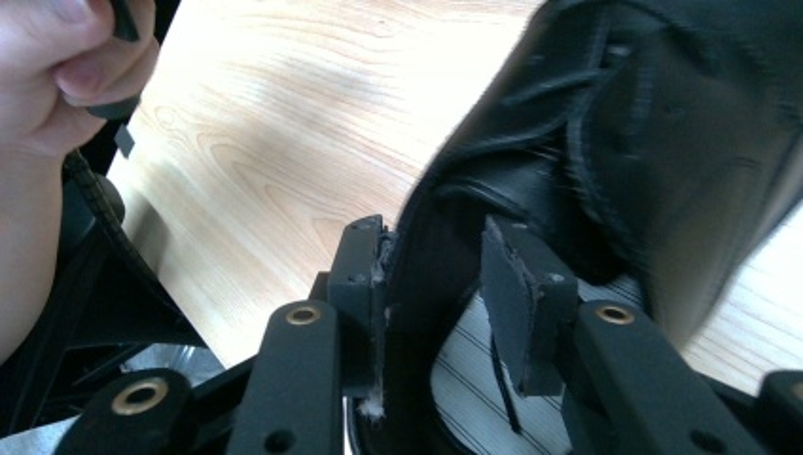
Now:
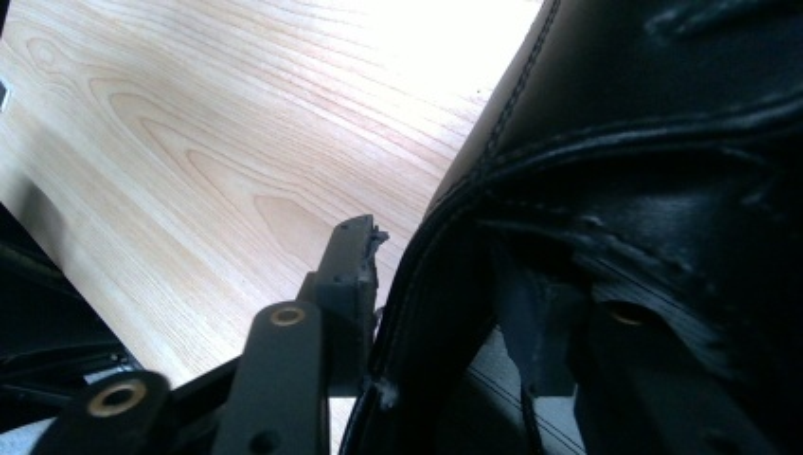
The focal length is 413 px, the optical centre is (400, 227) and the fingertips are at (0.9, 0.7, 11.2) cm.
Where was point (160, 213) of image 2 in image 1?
[240, 232]
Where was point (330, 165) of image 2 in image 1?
[370, 195]
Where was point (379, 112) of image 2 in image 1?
[408, 157]
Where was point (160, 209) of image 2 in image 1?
[240, 229]
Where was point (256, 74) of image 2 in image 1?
[321, 131]
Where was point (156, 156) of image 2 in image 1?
[241, 190]
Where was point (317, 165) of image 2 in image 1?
[361, 195]
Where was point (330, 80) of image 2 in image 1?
[374, 135]
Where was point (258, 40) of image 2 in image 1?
[324, 107]
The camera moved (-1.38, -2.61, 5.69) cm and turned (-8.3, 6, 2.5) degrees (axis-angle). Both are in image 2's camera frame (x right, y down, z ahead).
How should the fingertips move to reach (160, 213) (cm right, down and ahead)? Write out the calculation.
Same point in image 1: (240, 232)
Lens distortion: small
Corrected for the turn = (240, 232) rotated by (8.3, -6, -2.5) degrees = (185, 179)
Shift in y = 179 − 213 = -34 px
Pixels from centre = 179 − 227 = -48 px
Depth = (focal length × move down − pixels from centre × move ahead) / shift = (413 × (-2.61) − (-48) × 5.69) / (-34) = (-1077.93 − (-273.12)) / (-34) = -804.81 / (-34) = 23.7 cm
Right of the camera = (x − centre x) × depth / focal length = (160 − 400) × 23.7 / 413 = -13.8 cm
Down from the camera = (y − centre y) × depth / focal length = (213 − 227) × 23.7 / 413 = -0.8 cm
Offset = (right, down, depth) − fingertips = (-13.8, -0.8, 23.7) − (0.9, 0.7, 11.2) = (-14.7, -1.5, 12.5) cm
Would the fingertips close on that exact spot? no
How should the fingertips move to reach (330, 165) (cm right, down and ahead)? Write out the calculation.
Same point in image 1: (370, 195)
Lens distortion: small
Corrected for the turn = (370, 195) rotated by (8.3, -6, -2.5) degrees = (322, 135)
Shift in y = 135 − 165 = -30 px
Pixels from centre = 135 − 227 = -92 px
Depth = (focal length × move down − pixels from centre × move ahead) / shift = (413 × (-2.61) − (-92) × 5.69) / (-30) = (-1077.93 − (-523.48)) / (-30) = -554.45 / (-30) = 18.5 cm
Right of the camera = (x − centre x) × depth / focal length = (330 − 400) × 18.5 / 413 = -3.1 cm
Down from the camera = (y − centre y) × depth / focal length = (165 − 227) × 18.5 / 413 = -2.8 cm
Offset = (right, down, depth) − fingertips = (-3.1, -2.8, 18.5) − (0.9, 0.7, 11.2) = (-4.0, -3.5, 7.3) cm
Would the fingertips close on that exact spot? no
